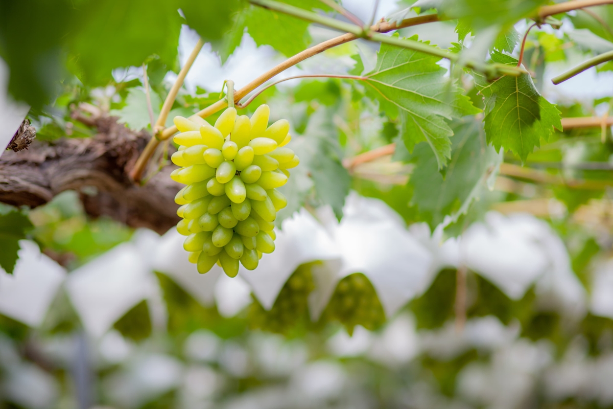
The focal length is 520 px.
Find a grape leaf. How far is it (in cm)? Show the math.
Location: (419, 97)
Edges: (382, 45), (450, 151)
Apparent span = √((450 − 382)² + (151 − 45)²) = 126 px
Actual span ≈ 14.6 cm
Distance = focal length × actual span / apparent span = 520 × 14.6 / 126 = 60.3 cm
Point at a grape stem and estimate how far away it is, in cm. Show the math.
Location: (267, 75)
Edges: (131, 174), (434, 14)
Apparent span = √((434 − 131)² + (174 − 14)²) = 343 px
Actual span ≈ 35.8 cm
Distance = focal length × actual span / apparent span = 520 × 35.8 / 343 = 54.3 cm
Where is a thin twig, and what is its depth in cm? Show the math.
Location: (163, 116)
Edges: (134, 180), (201, 39)
Apparent span = √((201 − 134)² + (180 − 39)²) = 156 px
Actual span ≈ 18.1 cm
Distance = focal length × actual span / apparent span = 520 × 18.1 / 156 = 60.3 cm
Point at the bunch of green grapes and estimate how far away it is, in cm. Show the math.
Location: (230, 187)
Edges: (226, 273), (235, 110)
Apparent span = √((235 − 226)² + (273 − 110)²) = 163 px
Actual span ≈ 16.1 cm
Distance = focal length × actual span / apparent span = 520 × 16.1 / 163 = 51.4 cm
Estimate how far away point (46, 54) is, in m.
0.390
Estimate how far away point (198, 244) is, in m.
0.518
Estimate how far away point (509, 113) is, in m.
0.589
